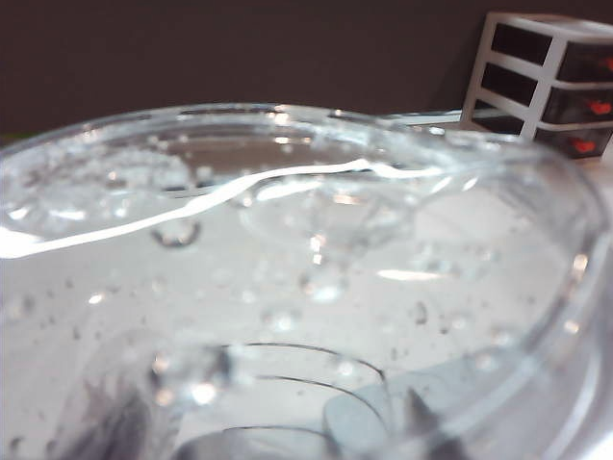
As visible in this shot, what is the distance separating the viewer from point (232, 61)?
0.515 m

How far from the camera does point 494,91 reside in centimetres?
59.6

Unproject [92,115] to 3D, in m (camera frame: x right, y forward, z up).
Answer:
(-0.240, 0.499, 0.129)

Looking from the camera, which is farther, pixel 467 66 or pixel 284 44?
pixel 467 66

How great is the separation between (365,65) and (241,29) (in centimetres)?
16.9

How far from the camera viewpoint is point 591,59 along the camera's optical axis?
1.611ft

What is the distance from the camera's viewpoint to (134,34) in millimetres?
464

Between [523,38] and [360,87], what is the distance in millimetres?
207

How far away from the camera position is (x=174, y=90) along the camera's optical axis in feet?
1.680

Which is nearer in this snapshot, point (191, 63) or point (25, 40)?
point (25, 40)

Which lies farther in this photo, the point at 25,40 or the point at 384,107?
the point at 384,107

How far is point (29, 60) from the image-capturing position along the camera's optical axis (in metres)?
0.445

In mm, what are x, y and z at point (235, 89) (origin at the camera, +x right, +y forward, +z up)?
(-86, 534, 171)

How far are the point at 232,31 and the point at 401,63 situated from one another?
0.231m

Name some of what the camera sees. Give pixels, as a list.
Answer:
- cup (288, 240)

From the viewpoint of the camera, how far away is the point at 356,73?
1.891ft

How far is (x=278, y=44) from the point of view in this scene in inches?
20.52

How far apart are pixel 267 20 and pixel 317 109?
125 mm
